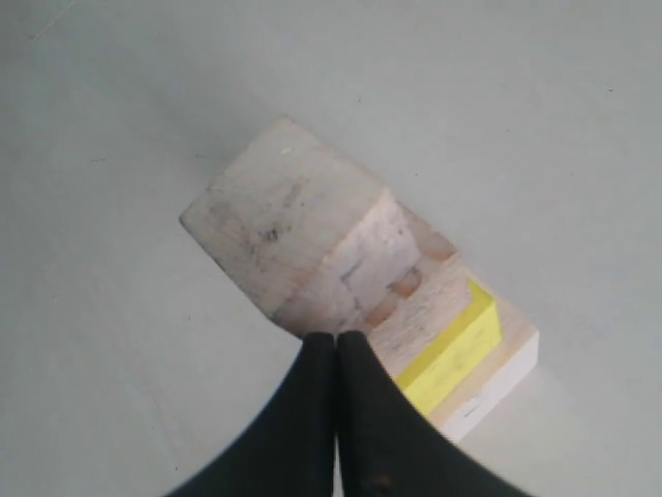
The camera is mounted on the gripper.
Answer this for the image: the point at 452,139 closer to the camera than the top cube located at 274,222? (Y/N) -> N
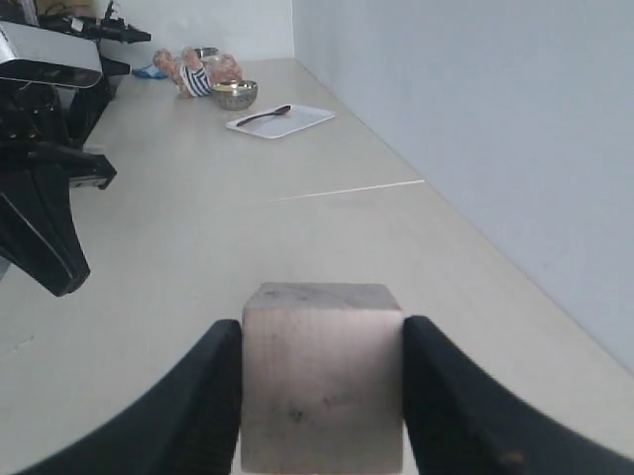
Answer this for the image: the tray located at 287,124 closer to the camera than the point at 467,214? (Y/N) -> N
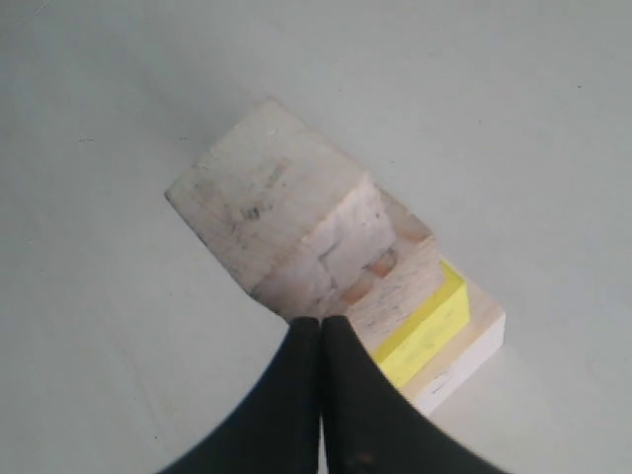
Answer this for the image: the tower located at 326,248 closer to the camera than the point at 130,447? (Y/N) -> Y
